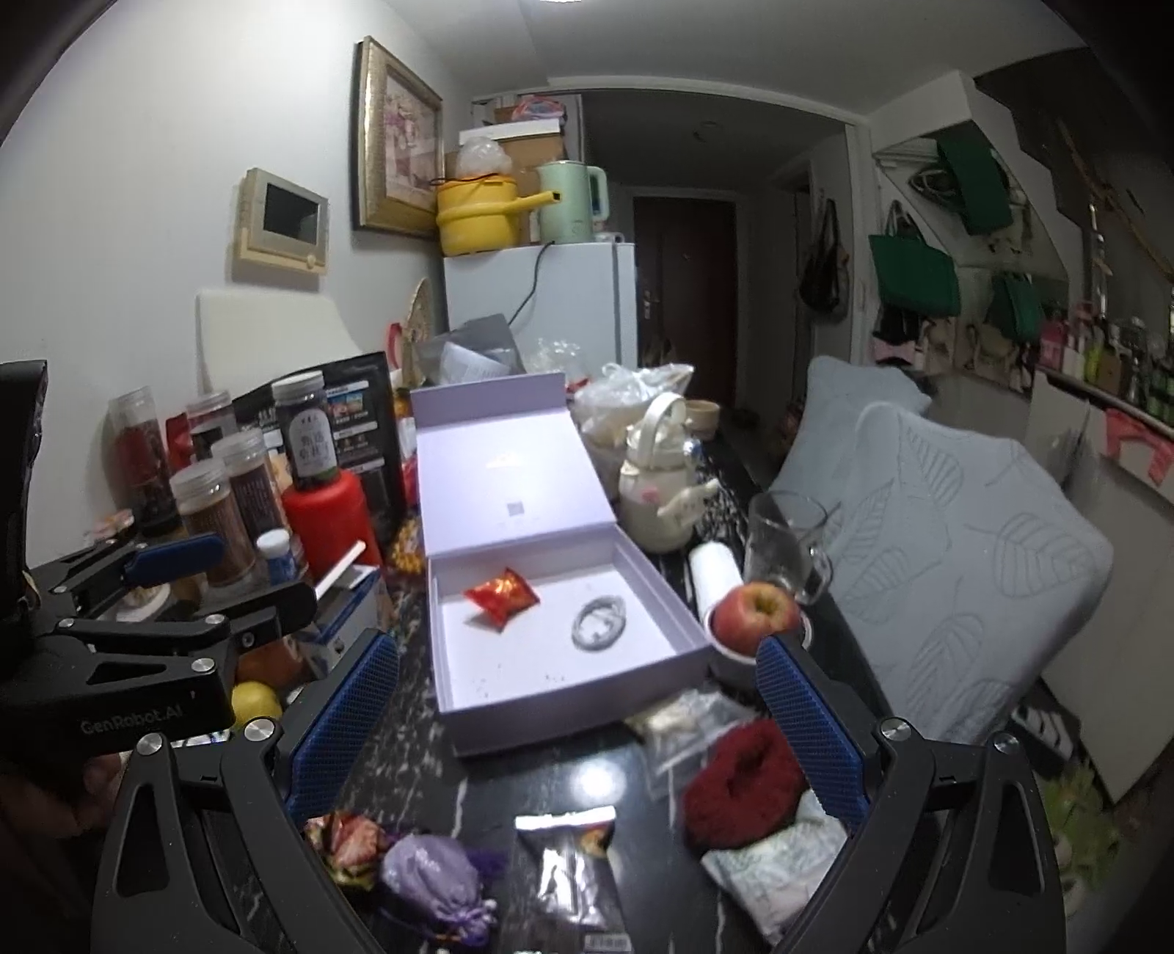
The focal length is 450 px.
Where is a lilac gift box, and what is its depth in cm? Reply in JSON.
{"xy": [511, 492], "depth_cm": 54.4}
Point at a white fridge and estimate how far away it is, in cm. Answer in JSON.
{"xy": [585, 293], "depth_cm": 108.4}
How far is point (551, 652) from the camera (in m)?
0.418
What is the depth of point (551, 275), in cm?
106.4
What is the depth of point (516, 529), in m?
0.510
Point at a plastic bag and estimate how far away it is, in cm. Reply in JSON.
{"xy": [483, 157], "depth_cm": 85.9}
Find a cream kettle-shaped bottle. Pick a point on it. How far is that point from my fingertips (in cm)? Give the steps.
Where the fingertips would meet: pixel (581, 625), depth: about 12.9 cm
Cream kettle-shaped bottle: pixel (662, 498), depth: about 51.7 cm
Ahead = object depth - fingertip depth = 51.7 - 12.9 = 38.8 cm
Right of the fingertips: about 9.7 cm
Down from the fingertips: about -3.9 cm
Distance = sqrt(ahead^2 + right^2 + down^2) = sqrt(38.8^2 + 9.7^2 + (-3.9)^2) = 40.2 cm
